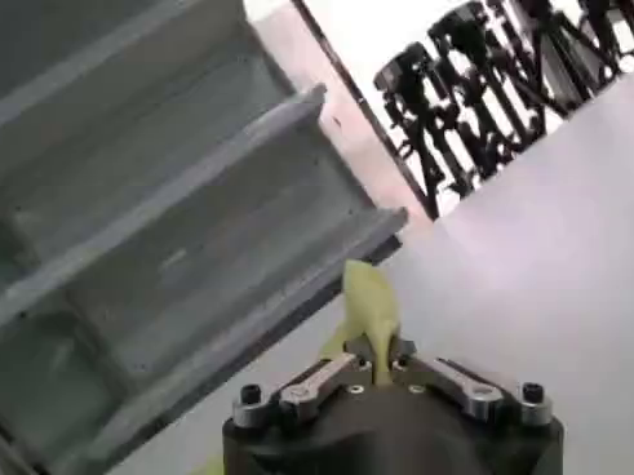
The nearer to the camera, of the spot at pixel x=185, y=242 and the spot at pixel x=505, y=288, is the spot at pixel x=505, y=288.
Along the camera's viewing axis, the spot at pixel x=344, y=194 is 54.5 in out.
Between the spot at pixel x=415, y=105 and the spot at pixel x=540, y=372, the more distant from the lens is the spot at pixel x=415, y=105.
